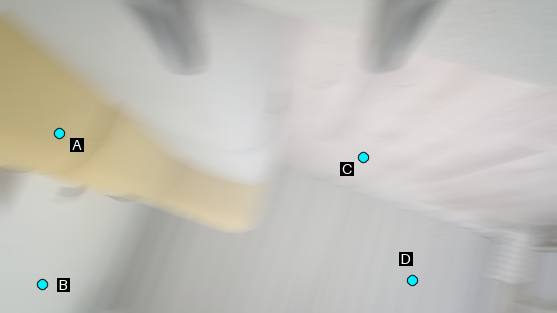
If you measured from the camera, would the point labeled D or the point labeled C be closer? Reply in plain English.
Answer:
The point labeled C is closest.
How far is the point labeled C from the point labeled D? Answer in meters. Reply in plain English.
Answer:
Roughly 1.57 metres in a straight line.
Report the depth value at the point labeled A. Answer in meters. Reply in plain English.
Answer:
Its depth is about 1.41 metres.
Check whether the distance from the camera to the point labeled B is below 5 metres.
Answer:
yes
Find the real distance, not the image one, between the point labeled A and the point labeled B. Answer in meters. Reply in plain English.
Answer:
Approximately 1.34 metres.
